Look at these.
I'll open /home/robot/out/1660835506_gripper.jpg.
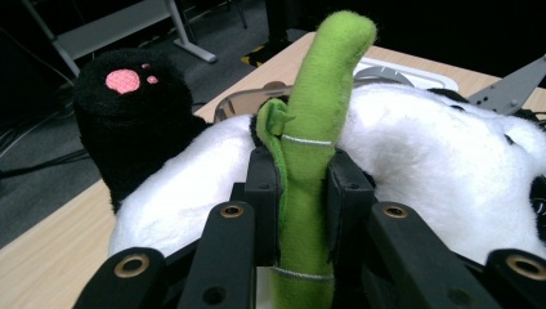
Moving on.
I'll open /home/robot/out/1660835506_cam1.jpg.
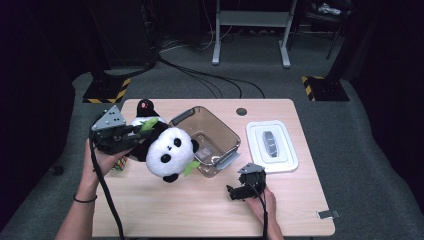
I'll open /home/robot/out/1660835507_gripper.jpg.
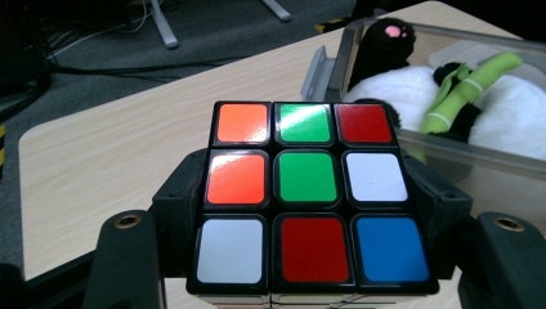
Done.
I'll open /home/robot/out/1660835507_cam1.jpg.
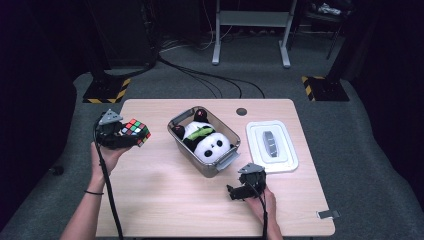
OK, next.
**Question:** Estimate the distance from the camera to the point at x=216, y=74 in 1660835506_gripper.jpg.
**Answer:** 1.86 metres.

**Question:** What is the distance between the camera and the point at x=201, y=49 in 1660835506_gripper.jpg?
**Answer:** 2.04 metres.

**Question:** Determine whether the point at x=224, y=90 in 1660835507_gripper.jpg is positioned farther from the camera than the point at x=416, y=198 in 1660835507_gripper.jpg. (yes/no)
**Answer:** Yes.

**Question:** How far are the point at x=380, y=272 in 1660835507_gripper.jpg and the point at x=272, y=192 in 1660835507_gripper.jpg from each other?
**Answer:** 0.03 metres.

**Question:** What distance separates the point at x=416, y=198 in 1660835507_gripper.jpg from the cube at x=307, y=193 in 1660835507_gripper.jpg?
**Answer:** 0.03 metres.

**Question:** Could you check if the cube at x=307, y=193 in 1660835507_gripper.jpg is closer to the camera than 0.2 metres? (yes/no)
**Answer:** Yes.

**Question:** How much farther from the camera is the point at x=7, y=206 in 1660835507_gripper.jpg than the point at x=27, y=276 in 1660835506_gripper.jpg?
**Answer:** 0.59 metres.

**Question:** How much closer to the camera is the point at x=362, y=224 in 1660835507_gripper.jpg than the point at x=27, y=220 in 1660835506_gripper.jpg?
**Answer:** 1.15 metres.

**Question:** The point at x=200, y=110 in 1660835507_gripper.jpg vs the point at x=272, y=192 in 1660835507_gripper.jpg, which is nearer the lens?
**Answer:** The point at x=272, y=192 in 1660835507_gripper.jpg.

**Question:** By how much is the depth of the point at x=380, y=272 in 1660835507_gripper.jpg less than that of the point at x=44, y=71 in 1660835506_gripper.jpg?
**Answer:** 1.71 metres.

